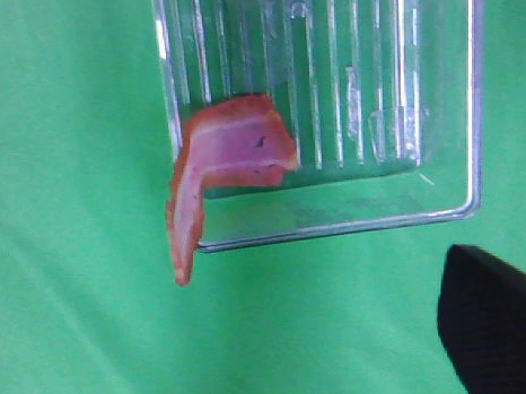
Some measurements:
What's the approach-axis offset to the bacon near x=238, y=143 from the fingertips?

16.3 centimeters from the fingertips.

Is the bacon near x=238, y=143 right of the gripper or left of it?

Confirmed: right.

